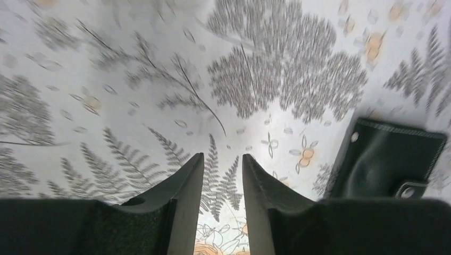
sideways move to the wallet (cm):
right: 13.4
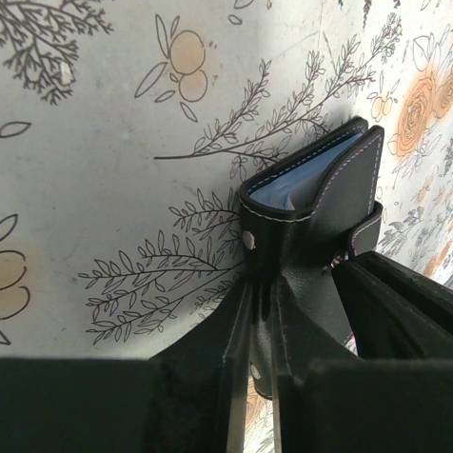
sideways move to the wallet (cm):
right: 1.5
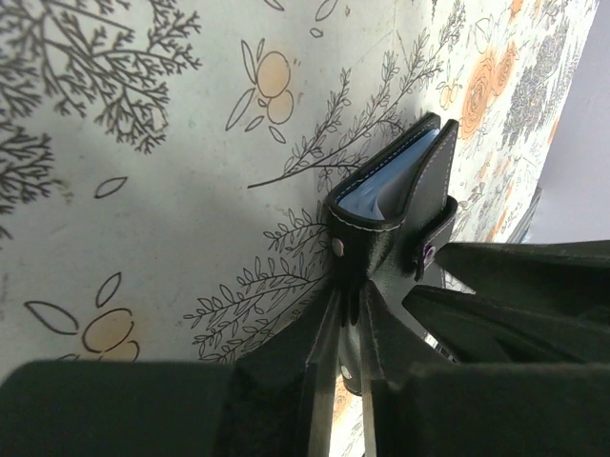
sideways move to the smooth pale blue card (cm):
right: 0.7
